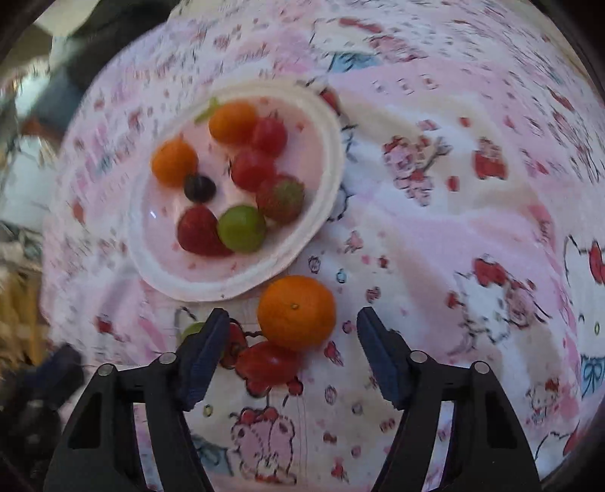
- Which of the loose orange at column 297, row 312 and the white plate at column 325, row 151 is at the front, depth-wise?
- The nearer to the camera, of the loose orange at column 297, row 312 and the white plate at column 325, row 151, is the loose orange.
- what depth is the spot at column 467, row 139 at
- Measured from the camera, the spot at column 467, row 139 is 115 mm away.
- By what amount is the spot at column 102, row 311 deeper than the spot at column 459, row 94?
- Relative to the camera, the spot at column 102, row 311 is deeper than the spot at column 459, row 94 by 58 mm.
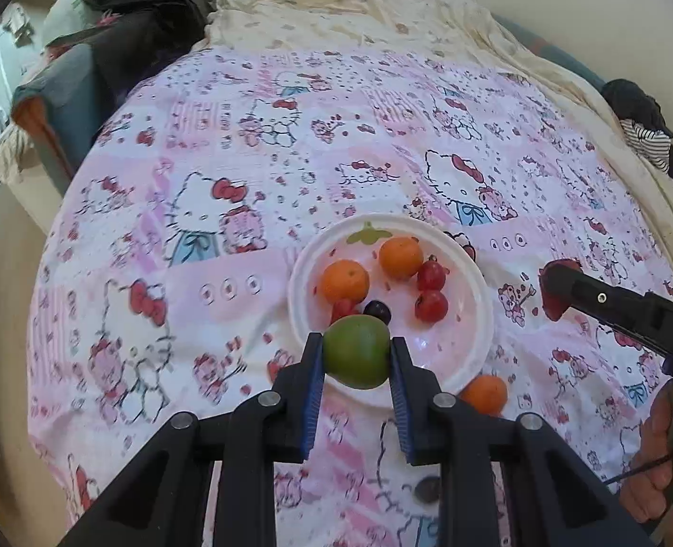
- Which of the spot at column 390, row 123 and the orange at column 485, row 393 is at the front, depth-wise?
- The nearer to the camera, of the spot at column 390, row 123 and the orange at column 485, row 393, is the orange at column 485, row 393.
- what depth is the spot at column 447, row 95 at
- Measured from the camera, the spot at column 447, row 95 is 490 mm away.
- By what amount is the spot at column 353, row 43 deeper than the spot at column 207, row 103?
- Relative to the camera, the spot at column 353, row 43 is deeper than the spot at column 207, row 103 by 265 mm.
